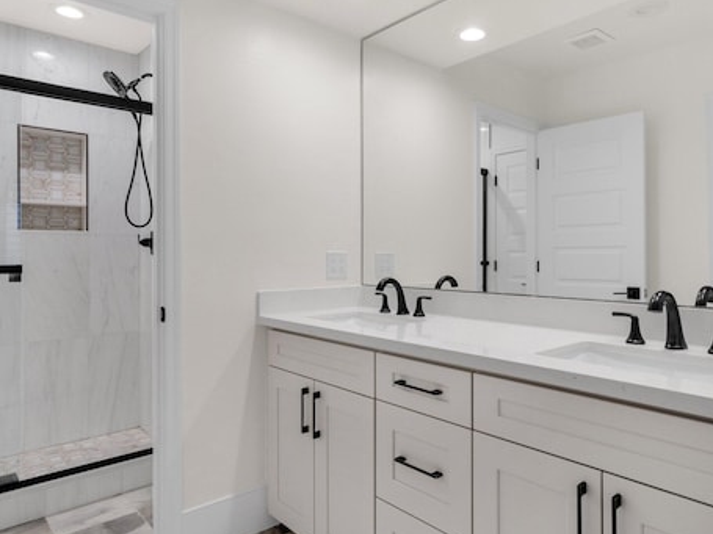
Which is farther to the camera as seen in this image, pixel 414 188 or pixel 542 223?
pixel 414 188

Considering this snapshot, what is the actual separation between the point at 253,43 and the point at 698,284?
1.85 metres

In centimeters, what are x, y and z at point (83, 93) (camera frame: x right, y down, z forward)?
(-115, -74, 221)

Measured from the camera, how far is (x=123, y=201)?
3.08 metres

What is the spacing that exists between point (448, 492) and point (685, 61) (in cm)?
137

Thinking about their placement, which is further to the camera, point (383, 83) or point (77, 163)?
point (77, 163)

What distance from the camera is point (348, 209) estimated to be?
242 centimetres

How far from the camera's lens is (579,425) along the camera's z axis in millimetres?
1062

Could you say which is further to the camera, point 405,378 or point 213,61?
point 213,61

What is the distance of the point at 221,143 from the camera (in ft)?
6.68

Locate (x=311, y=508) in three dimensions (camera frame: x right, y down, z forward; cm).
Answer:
(-16, 87, 188)

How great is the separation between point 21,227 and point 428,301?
7.05 feet

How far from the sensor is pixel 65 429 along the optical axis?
2860 millimetres

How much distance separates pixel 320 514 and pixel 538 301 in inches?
42.0

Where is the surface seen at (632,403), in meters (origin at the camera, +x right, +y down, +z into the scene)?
(0.54, 0.27, 0.98)

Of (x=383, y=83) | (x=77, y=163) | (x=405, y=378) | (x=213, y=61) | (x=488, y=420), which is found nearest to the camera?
(x=488, y=420)

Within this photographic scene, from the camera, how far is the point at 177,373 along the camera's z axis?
1.96 m

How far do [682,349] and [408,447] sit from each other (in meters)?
0.79

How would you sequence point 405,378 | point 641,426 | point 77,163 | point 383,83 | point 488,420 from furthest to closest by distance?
1. point 77,163
2. point 383,83
3. point 405,378
4. point 488,420
5. point 641,426

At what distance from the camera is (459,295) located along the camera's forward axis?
206cm

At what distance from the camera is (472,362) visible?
1256 millimetres

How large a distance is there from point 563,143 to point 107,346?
8.67 feet

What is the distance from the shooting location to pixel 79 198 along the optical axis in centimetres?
293
